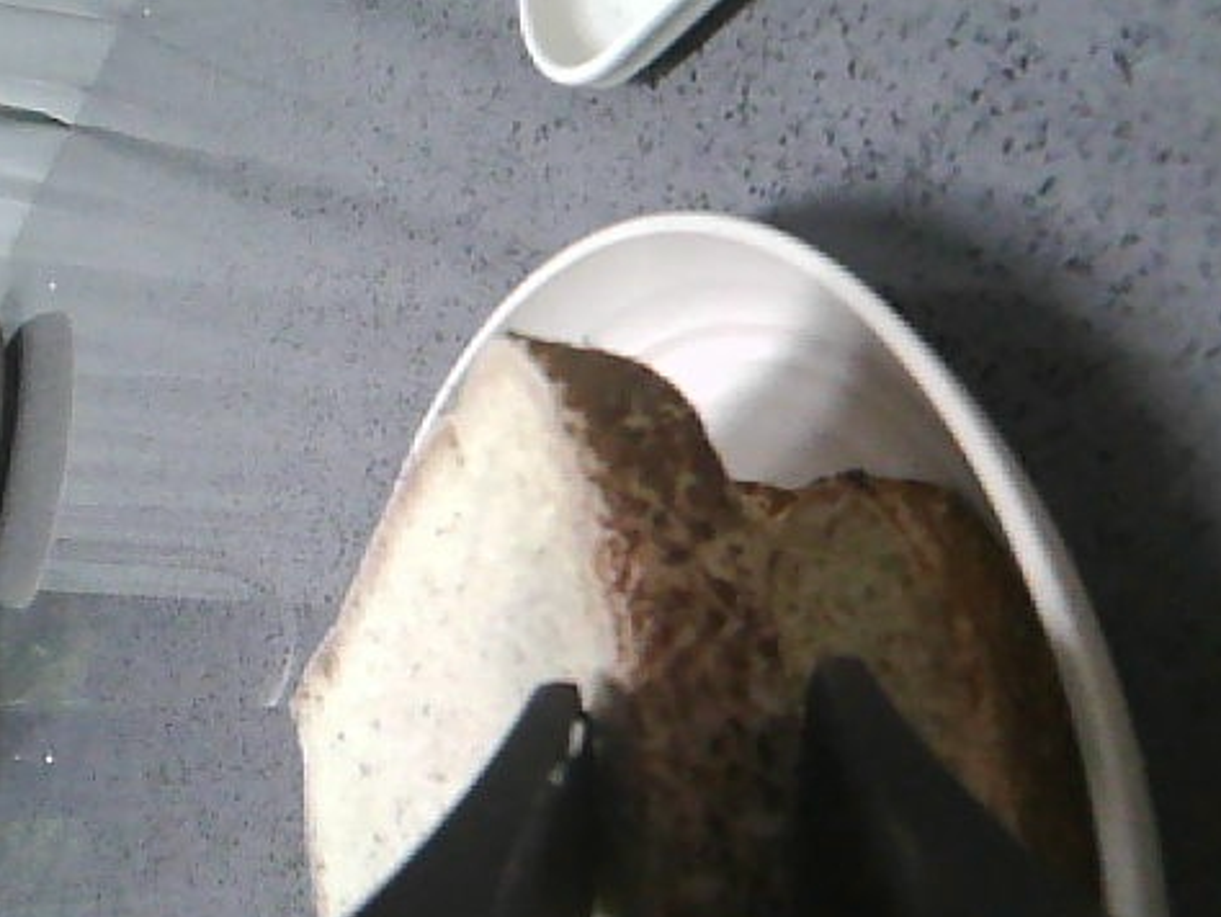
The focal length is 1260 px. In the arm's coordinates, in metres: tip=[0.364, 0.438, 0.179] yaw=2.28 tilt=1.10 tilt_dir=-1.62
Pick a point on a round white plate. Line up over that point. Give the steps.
Round white plate: at (807, 379)
Spot straight below the gripper: (1031, 770)
Error right in the image ≈ -0.041 m
Error up in the image ≈ 0.059 m
Image right, in the arm's axes = (cos(yaw), sin(yaw)) = (cos(2.28), sin(2.28)) = (-0.651, 0.759)
Image up, in the arm's axes = (-sin(yaw), cos(yaw)) = (-0.759, -0.651)
Move = error right × image right + error up × image up = -0.041 × (-0.651, 0.759) + 0.059 × (-0.759, -0.651) = (-0.018, -0.070) m
Target = tip + move = (0.364, 0.438) + (-0.018, -0.070) = (0.346, 0.368) m
Length of the move = √((-0.018)² + (-0.070)²) = 0.072 m
Lined up before the move (within 0.02 m)? 0.072 ≥ 0.02, so no
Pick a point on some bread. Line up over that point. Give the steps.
Bread: at (567, 534)
Spot straight below the gripper: (1031, 770)
Error right in the image ≈ -0.016 m
Error up in the image ≈ 0.024 m
Image right, in the arm's axes = (cos(yaw), sin(yaw)) = (cos(2.28), sin(2.28)) = (-0.651, 0.759)
Image up, in the arm's axes = (-sin(yaw), cos(yaw)) = (-0.759, -0.651)
Move = error right × image right + error up × image up = -0.016 × (-0.651, 0.759) + 0.024 × (-0.759, -0.651) = (-0.008, -0.028) m
Target = tip + move = (0.364, 0.438) + (-0.008, -0.028) = (0.356, 0.410) m
Length of the move = √((-0.008)² + (-0.028)²) = 0.029 m
Lined up before the move (within 0.02 m)? 0.029 ≥ 0.02, so no
